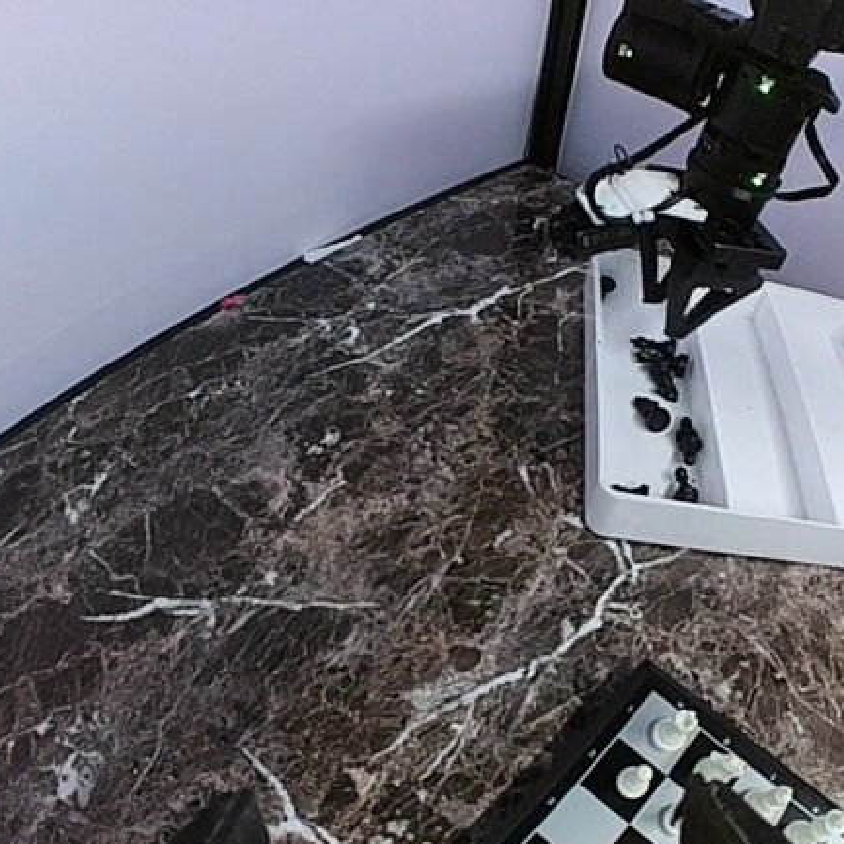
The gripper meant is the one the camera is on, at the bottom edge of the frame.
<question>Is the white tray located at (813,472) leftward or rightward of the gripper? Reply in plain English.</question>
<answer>I'd say right.</answer>
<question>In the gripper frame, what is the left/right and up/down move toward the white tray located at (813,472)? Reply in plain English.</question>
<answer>The gripper should go 24.8 cm right and 8.8 cm down.</answer>
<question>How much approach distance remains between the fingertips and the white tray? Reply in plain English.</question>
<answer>Still 33.0 cm.</answer>
